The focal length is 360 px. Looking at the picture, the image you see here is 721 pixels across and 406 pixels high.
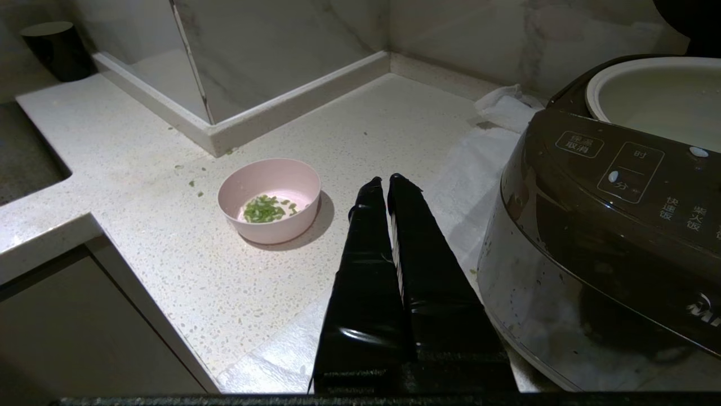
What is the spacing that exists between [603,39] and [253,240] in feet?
1.762

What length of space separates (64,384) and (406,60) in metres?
0.814

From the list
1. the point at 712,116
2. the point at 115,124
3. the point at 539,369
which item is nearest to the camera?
the point at 539,369

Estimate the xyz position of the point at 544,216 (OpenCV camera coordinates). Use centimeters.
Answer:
(10.2, 0.7, 19.8)

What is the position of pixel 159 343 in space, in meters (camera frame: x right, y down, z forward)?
(-0.374, 0.260, 0.676)

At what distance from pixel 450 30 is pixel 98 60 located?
713 millimetres

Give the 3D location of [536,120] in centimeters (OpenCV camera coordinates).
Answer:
(11.1, -5.3, 22.5)

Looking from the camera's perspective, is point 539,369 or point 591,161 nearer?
point 591,161

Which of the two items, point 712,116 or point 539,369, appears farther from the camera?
point 712,116

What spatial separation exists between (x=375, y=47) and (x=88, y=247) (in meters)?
0.594

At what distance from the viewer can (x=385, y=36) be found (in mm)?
731

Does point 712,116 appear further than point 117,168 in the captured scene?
No

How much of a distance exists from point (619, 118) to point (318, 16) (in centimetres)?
45.5

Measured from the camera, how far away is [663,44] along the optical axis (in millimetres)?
454

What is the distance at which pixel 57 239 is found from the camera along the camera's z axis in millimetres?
452

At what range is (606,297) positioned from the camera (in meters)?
0.180

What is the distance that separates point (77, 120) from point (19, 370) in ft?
1.321

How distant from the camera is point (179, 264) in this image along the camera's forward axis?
0.398 meters

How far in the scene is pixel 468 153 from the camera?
20.51 inches

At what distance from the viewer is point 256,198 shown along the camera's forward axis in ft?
1.528

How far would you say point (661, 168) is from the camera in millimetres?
179

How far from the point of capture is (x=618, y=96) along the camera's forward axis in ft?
1.152

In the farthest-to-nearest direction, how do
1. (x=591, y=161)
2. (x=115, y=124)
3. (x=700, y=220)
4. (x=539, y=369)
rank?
(x=115, y=124) > (x=539, y=369) > (x=591, y=161) > (x=700, y=220)
